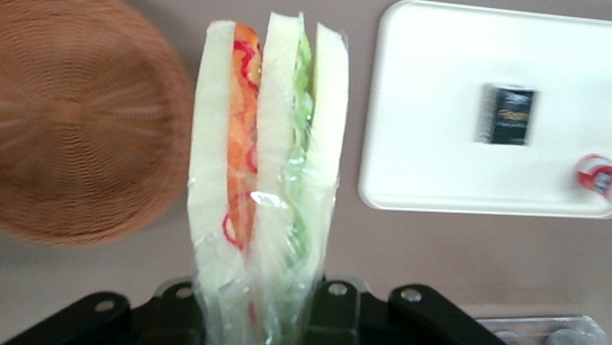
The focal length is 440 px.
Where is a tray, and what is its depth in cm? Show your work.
Position in the image: (439, 160)
Endpoints: (510, 214), (523, 12)
Apparent size = sqrt((523 - 510)**2 + (214 - 12)**2) = 202 px
Real size ~ 26.9 cm
Depth = focal length * real size / apparent size = 440 * 26.9 / 202 = 58.6 cm
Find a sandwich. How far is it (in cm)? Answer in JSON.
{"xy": [265, 206], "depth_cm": 11.5}
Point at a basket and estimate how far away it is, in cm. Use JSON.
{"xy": [63, 109], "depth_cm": 49.7}
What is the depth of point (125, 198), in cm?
50.7
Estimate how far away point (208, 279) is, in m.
0.109
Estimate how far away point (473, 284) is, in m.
0.620
